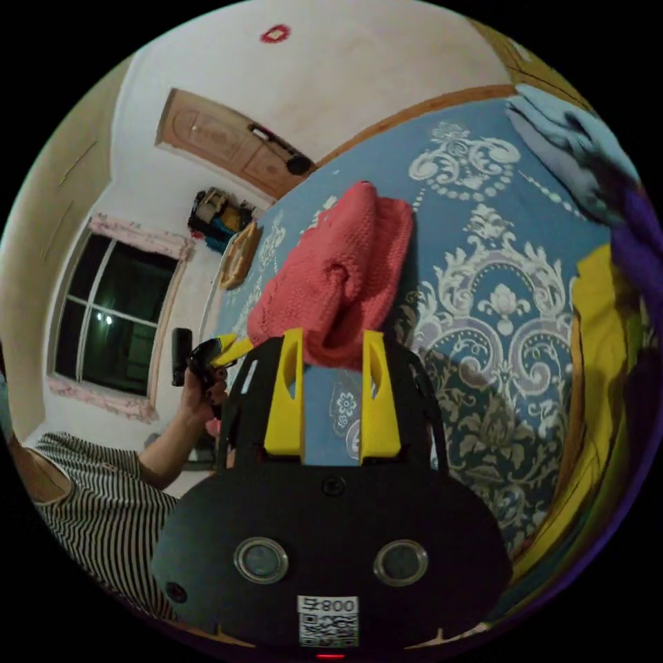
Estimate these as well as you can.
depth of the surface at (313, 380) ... 613 mm
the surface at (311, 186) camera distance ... 1015 mm
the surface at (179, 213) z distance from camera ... 3451 mm
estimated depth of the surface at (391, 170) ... 572 mm
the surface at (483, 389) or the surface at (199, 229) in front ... the surface at (483, 389)
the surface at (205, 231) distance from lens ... 3620 mm
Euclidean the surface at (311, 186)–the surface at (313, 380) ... 1185 mm
